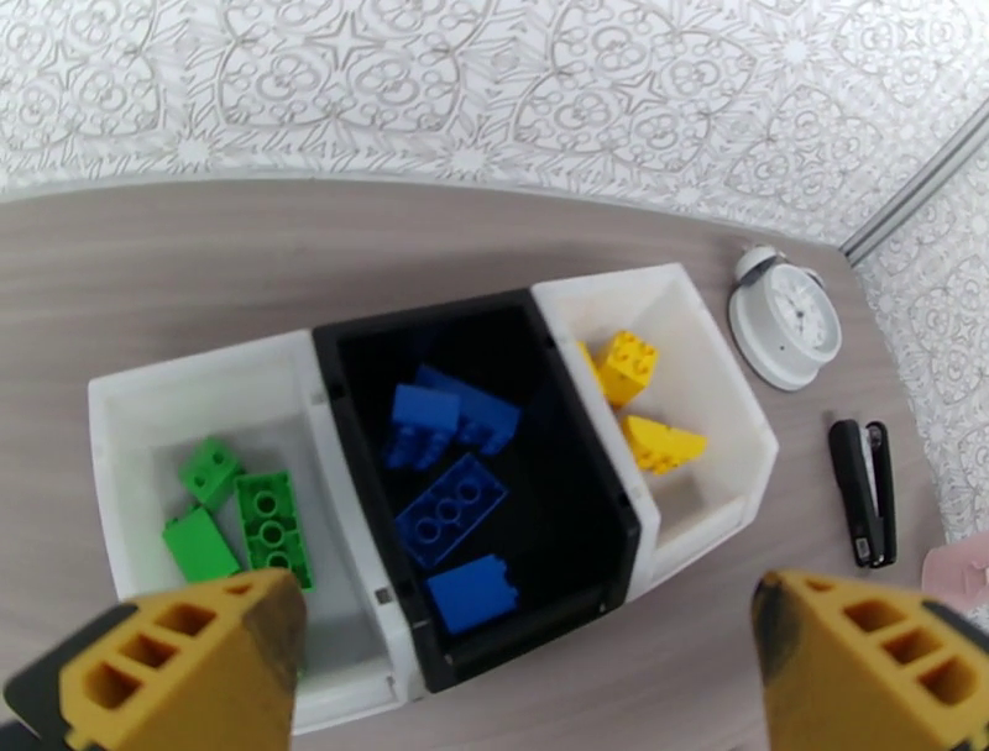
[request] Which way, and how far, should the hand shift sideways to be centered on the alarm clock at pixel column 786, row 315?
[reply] Right 242mm.
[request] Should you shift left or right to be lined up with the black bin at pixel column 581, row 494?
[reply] Right.
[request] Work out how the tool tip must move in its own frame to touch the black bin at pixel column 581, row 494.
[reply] Right 31mm, down 99mm, forward 143mm.
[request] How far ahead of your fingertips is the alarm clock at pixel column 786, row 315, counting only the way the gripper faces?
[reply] 334mm.
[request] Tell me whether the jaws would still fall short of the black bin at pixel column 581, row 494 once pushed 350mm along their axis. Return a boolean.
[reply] False
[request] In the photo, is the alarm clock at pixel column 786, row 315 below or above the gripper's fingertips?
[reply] Above.
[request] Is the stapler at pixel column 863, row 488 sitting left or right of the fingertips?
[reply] Right.
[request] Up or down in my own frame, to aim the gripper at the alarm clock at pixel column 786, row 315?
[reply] Down.
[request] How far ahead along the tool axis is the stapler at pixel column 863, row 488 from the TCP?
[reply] 225mm.
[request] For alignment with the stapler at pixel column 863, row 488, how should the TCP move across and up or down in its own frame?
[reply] Right 317mm, down 197mm.
